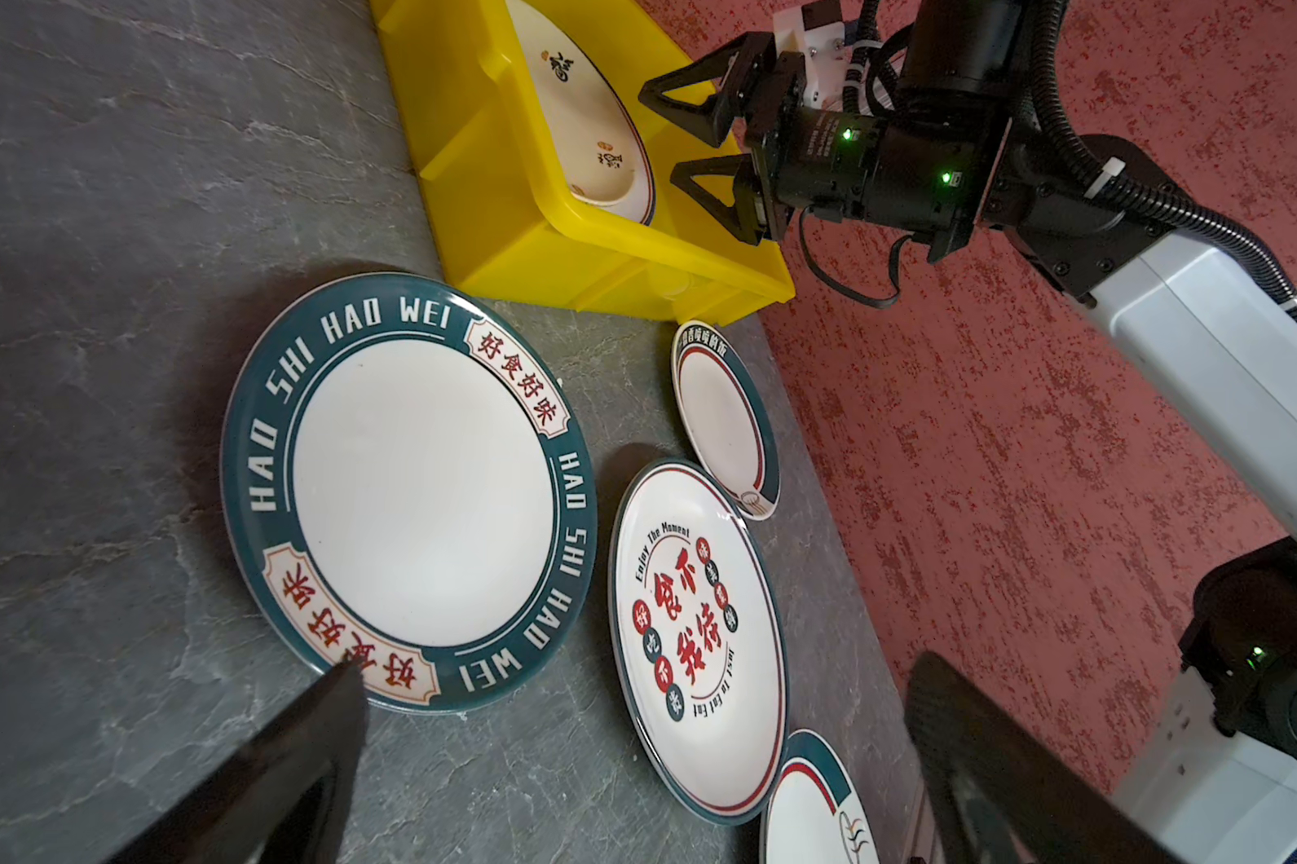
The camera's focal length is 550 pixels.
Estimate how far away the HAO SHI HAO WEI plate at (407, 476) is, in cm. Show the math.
Actual span: about 17.6 cm
Edge pixels: (408, 275), (408, 710)
Span in pixels = 710 - 275 = 435 px
Depth = focal length * actual span / span in pixels = 550 * 17.6 / 435 = 22.3 cm
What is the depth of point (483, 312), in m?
0.303
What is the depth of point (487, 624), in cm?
24.5
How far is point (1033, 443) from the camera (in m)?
0.655
